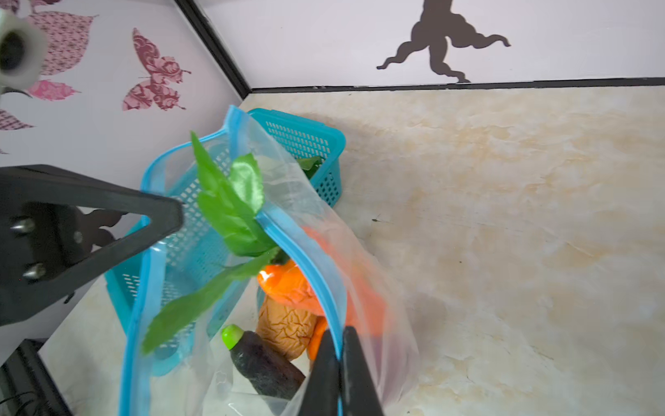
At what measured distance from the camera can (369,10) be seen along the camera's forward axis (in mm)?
511

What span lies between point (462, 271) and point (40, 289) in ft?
1.182

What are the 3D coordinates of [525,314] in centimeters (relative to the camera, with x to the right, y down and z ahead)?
(20.2, 10.3, 29.5)

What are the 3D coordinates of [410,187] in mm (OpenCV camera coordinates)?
(123, -32, 429)

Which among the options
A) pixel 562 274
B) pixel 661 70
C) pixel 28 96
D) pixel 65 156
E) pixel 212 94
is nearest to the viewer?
pixel 562 274

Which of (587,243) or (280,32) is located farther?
(280,32)

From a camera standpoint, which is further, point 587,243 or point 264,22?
point 264,22

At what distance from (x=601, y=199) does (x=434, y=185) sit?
0.626ft

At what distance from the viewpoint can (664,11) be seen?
1.116ft

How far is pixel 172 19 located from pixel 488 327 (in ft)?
2.865

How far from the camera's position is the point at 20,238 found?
13.3 centimetres

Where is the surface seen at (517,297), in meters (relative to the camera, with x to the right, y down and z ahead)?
(0.202, 0.090, 0.304)

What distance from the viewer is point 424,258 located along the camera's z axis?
0.365m

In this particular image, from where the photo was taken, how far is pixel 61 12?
1.686 feet

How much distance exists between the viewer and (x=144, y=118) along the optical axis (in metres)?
0.665

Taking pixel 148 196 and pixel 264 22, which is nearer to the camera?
pixel 148 196

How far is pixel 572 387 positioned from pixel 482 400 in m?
0.077

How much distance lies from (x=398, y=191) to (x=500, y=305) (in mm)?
194

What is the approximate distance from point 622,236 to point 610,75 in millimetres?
286

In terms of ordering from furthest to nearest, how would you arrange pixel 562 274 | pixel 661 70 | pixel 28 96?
pixel 28 96, pixel 661 70, pixel 562 274

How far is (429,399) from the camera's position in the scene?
29.1cm

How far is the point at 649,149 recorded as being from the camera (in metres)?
0.326

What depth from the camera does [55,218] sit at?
0.499ft
